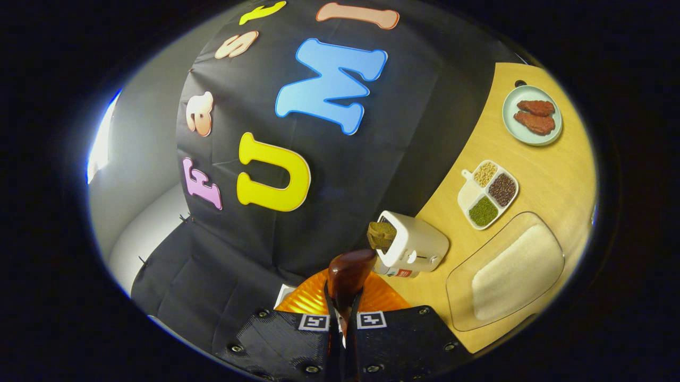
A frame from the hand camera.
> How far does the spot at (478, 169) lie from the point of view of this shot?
Roughly 37.7 cm.
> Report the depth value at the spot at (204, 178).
Roughly 65.1 cm.
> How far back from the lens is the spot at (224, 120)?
Roughly 48.0 cm.
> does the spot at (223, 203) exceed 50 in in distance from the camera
No.
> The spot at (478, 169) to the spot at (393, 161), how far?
Roughly 28.4 cm.
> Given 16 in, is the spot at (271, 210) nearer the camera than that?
No.
